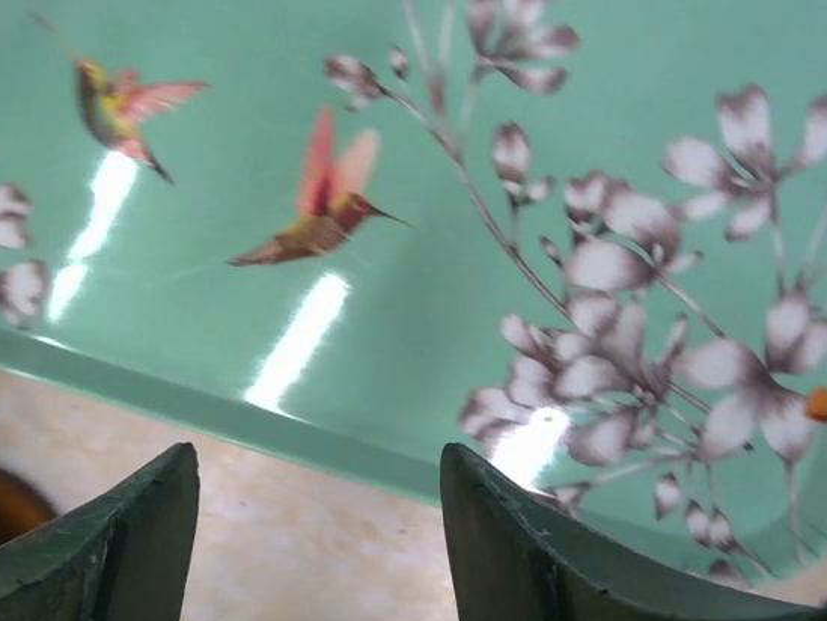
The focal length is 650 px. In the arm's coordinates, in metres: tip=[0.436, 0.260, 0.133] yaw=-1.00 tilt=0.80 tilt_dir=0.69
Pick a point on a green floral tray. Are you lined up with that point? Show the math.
Green floral tray: pixel (365, 229)
Going straight down, the gripper lands at: (358, 399)
Offset right in the picture ~ 0.002 m
Offset up in the picture ~ 0.064 m
Picture right, in the arm's axes = (cos(yaw), sin(yaw)) = (cos(-1.00), sin(-1.00)) = (0.540, -0.841)
Picture up, in the arm's axes = (-sin(yaw), cos(yaw)) = (0.841, 0.540)
Move = offset right * picture right + offset up * picture up = 0.002 * (0.540, -0.841) + 0.064 * (0.841, 0.540) = (0.055, 0.033) m
New position = tip + move = (0.436, 0.260) + (0.055, 0.033) = (0.491, 0.293) m
Length of the move = sqrt(0.055**2 + 0.033**2) = 0.064 m
Lined up (within 0.02 m)? 0.064 >= 0.02, so no
